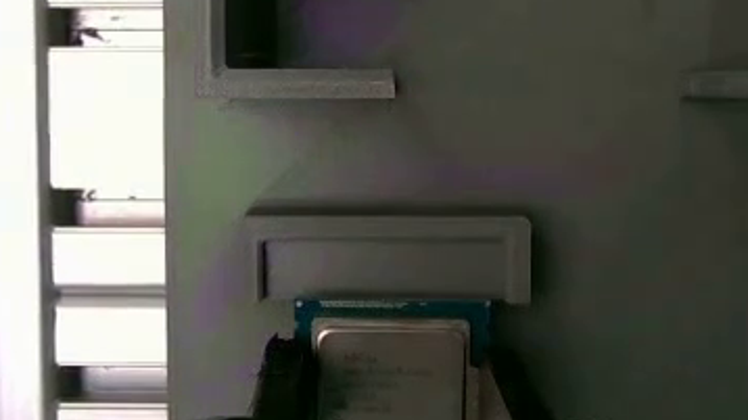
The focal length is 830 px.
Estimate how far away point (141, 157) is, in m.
0.183
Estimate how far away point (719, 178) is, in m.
0.174
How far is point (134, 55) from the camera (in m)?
0.181
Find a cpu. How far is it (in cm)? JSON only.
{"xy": [387, 418], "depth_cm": 15.6}
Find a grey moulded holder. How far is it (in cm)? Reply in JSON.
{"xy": [592, 184], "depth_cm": 17.4}
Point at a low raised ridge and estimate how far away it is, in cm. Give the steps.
Location: (387, 255)
Endpoints: (251, 266), (529, 266)
Span in pixels = 529 − 251 = 278 px
Real span ≈ 5.5 cm
Depth = focal length × real span / span in pixels = 830 × 5.5 / 278 = 16.4 cm
